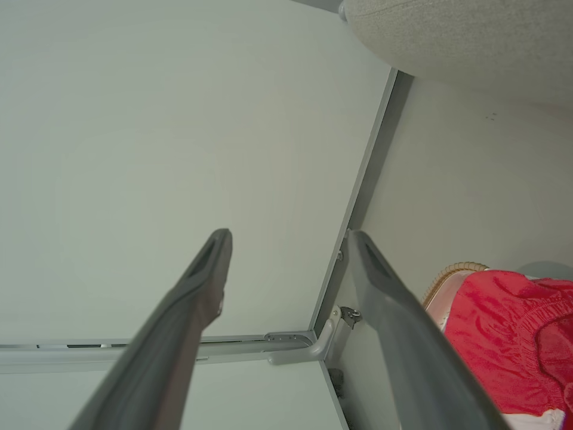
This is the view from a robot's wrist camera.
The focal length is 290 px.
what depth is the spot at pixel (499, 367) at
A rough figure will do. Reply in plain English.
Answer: Around 332 mm.
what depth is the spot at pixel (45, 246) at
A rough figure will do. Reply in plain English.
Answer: Around 683 mm.
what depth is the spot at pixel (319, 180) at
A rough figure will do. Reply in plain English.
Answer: Around 781 mm.
